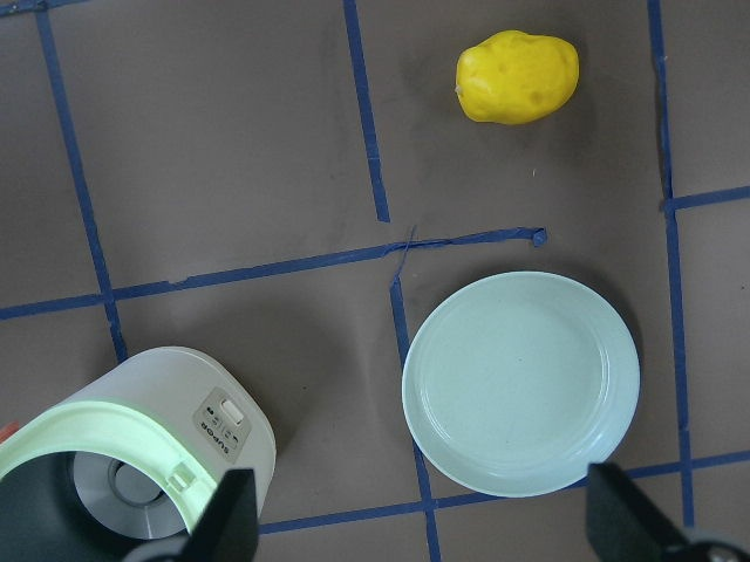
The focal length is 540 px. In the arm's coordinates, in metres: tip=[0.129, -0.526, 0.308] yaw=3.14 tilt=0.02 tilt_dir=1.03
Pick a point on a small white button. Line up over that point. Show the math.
Small white button: at (230, 411)
Spot straight below the gripper: (396, 308)
Gap right in the picture: about -0.125 m
Gap up in the picture: about -0.063 m
Picture right, in the arm's axes = (cos(yaw), sin(yaw)) = (cos(3.14), sin(3.14)) = (-1.000, 0.002)
Picture up, in the arm's axes = (-sin(yaw), cos(yaw)) = (-0.002, -1.000)
Move = gap right * picture right + gap up * picture up = -0.125 * (-1.000, 0.002) + (-0.063) * (-0.002, -1.000) = (0.125, 0.063) m
Target = tip + move = (0.129, -0.526) + (0.125, 0.063) = (0.254, -0.463) m
Distance to move = sqrt(0.125^2 + 0.063^2) = 0.140 m
Lined up to begin with (within 0.02 m)? 0.140 >= 0.02, so no
